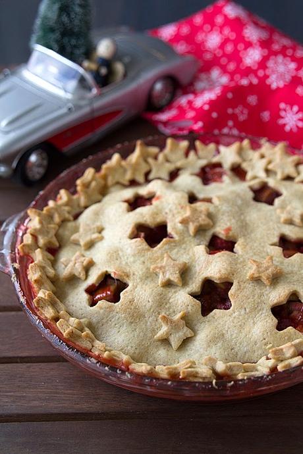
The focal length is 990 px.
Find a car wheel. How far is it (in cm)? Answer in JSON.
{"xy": [33, 165], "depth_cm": 89.9}
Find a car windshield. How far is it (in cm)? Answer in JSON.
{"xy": [58, 72], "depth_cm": 94.0}
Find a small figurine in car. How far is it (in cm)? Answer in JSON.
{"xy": [101, 61], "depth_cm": 94.2}
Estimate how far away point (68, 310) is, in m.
0.743
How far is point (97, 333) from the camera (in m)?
0.728
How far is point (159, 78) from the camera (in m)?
0.978
